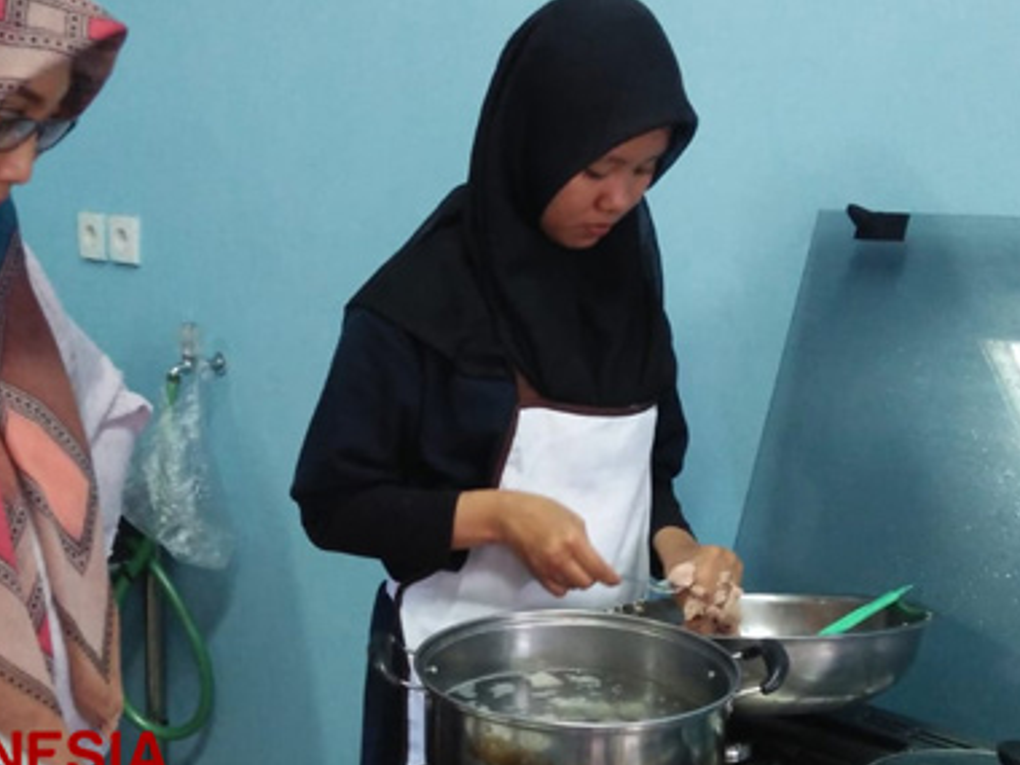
> Compute the depth of the woman wearing black hijab near (519, 363) in camera coordinates.
It's 153 centimetres away.
> Compute the depth of the black hijab near (505, 199) in camera coordinates.
It's 154 centimetres away.
> Compute the depth of the green-handled ladle near (865, 613) in camera coordinates.
It's 148 centimetres away.
